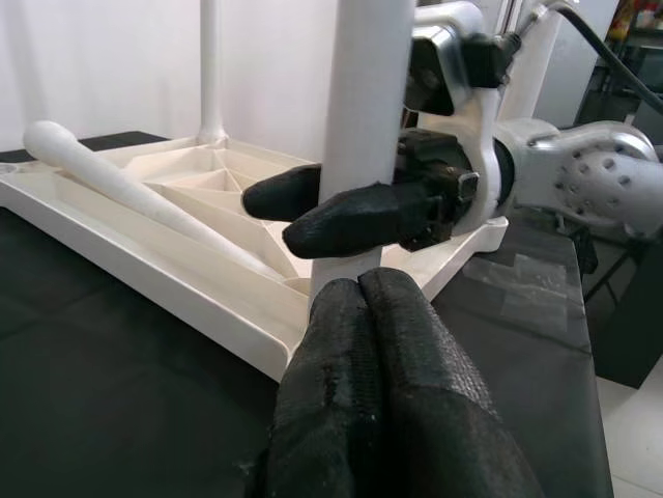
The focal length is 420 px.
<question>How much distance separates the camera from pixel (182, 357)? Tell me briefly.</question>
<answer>Close to 11.2 inches.</answer>
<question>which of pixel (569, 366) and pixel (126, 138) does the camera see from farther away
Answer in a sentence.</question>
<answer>It would be pixel (126, 138).</answer>
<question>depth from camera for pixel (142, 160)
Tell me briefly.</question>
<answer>Close to 20.7 inches.</answer>
